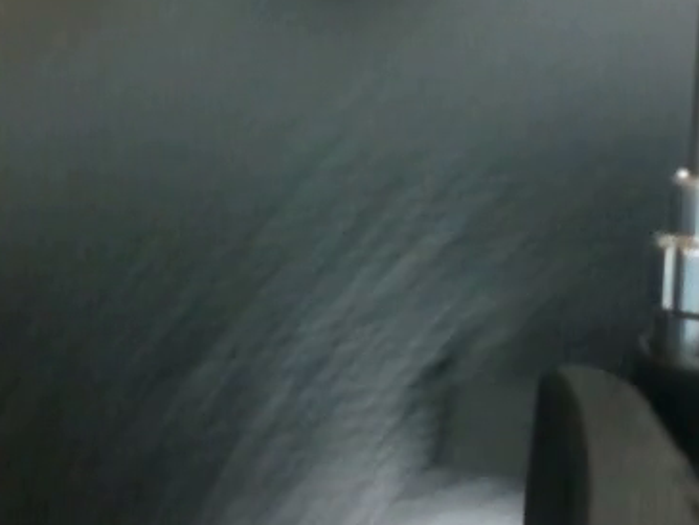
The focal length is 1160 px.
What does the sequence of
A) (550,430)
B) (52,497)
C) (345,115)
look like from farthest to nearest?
(345,115) > (52,497) > (550,430)

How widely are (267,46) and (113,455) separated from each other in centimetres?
8.8

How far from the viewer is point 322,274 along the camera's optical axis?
240mm

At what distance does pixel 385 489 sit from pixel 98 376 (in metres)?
0.064

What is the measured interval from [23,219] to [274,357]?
0.187ft

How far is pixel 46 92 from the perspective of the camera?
0.217 meters

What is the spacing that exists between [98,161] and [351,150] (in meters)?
0.055

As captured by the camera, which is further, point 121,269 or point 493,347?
point 493,347

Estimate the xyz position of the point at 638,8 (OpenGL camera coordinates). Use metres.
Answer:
(0.069, 0.061, -0.285)

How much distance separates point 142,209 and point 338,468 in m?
0.065

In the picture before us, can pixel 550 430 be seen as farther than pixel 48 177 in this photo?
No

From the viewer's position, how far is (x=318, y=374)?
0.238m

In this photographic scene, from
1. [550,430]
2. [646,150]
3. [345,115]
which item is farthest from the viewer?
[646,150]

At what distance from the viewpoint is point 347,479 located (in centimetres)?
23.7

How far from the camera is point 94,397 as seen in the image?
0.217 meters

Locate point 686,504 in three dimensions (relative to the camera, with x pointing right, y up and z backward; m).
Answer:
(0.024, -0.018, -0.087)

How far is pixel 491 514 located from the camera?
250 millimetres

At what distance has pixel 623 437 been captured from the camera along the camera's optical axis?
0.327 ft

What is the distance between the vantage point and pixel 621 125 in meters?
0.280

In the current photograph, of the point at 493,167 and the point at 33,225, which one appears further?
the point at 493,167

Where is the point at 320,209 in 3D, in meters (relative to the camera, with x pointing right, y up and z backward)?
(-0.006, 0.011, -0.241)

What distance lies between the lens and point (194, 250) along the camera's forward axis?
0.228m

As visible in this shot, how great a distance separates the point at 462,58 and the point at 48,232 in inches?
4.00
